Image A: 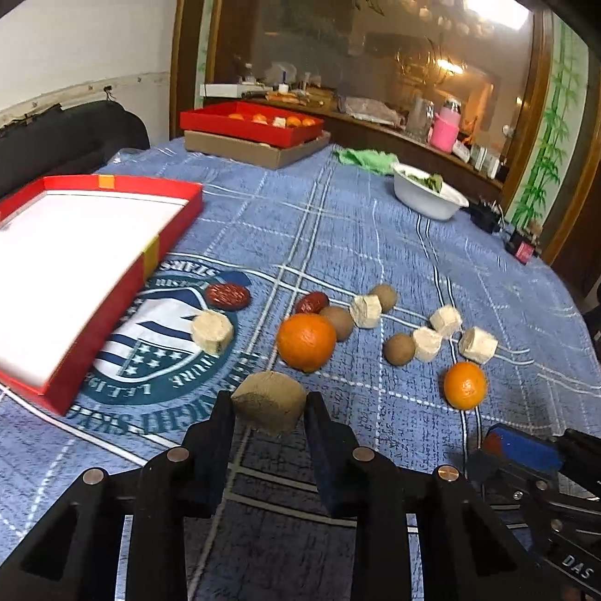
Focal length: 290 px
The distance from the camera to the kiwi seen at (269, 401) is 10.8 cm.
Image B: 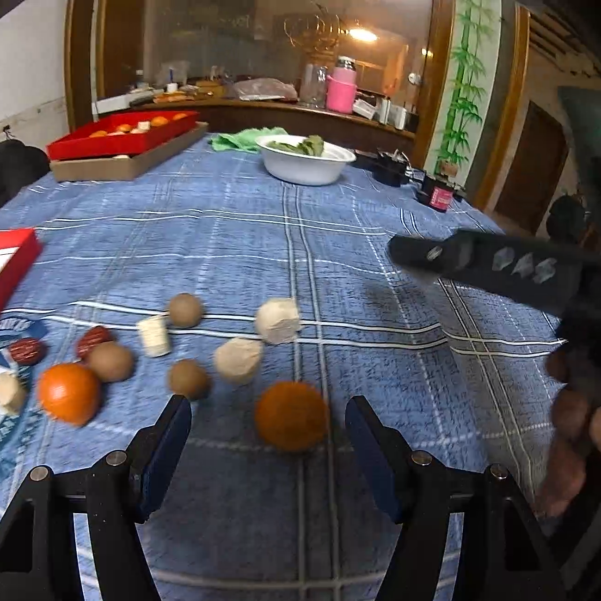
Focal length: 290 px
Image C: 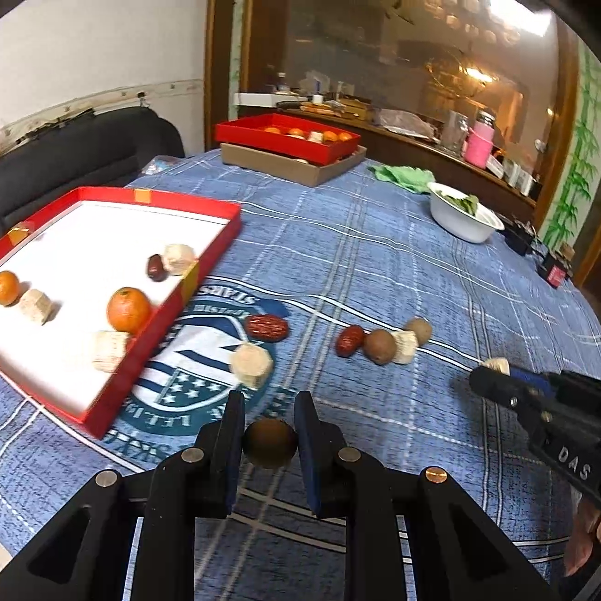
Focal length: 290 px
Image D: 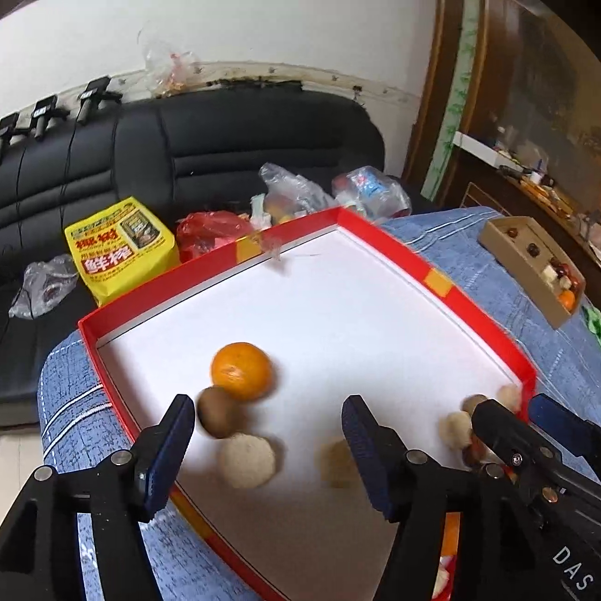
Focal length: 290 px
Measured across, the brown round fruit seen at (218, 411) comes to 2.6 cm.
